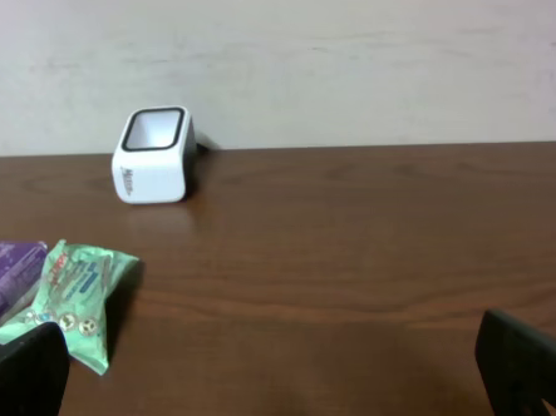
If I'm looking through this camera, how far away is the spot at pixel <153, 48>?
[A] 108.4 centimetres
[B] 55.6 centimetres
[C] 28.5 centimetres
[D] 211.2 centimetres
[B]
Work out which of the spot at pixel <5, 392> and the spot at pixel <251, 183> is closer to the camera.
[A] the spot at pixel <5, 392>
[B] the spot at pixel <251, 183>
[A]
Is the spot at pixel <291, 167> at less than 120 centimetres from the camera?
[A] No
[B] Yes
[B]
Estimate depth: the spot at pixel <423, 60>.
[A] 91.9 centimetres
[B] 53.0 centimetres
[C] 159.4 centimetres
[B]
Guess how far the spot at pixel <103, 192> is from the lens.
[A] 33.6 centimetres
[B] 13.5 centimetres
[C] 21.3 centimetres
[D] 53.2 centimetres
[D]
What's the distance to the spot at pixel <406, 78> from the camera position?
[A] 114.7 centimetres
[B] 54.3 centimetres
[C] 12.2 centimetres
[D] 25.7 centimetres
[B]
